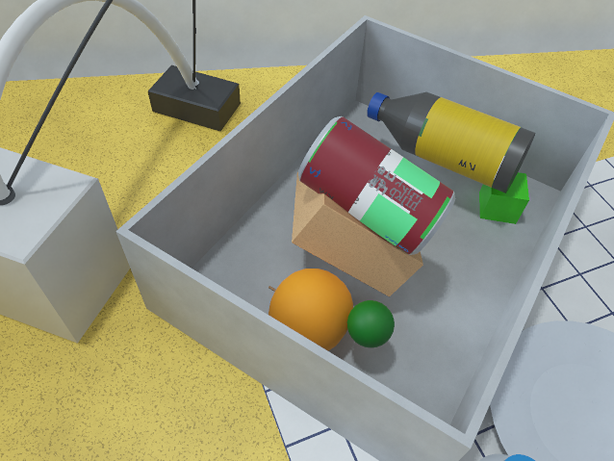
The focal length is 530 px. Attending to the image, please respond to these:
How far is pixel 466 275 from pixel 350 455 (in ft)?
0.728

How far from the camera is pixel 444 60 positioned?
1.980ft

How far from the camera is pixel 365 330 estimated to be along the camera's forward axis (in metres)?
0.424

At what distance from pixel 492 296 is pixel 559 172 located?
192mm

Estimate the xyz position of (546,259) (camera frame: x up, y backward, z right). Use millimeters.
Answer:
(-23, -417, 192)

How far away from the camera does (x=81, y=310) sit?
1.557 feet

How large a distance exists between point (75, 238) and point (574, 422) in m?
0.453

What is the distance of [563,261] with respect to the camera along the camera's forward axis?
0.567m

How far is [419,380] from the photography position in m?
0.472

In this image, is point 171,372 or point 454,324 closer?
point 171,372

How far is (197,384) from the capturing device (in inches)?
18.39

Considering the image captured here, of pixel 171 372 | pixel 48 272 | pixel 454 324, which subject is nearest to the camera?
pixel 48 272

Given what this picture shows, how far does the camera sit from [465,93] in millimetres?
616

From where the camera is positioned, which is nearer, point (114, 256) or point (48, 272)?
point (48, 272)

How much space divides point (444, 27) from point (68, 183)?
61.9 cm

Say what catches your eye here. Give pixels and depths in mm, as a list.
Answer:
- can (376, 185): 419 mm
- ball (370, 323): 424 mm
- plate (601, 426): 451 mm

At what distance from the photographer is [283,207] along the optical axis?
0.593 metres

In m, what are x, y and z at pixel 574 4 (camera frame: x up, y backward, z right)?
(0.353, -0.818, 0.417)
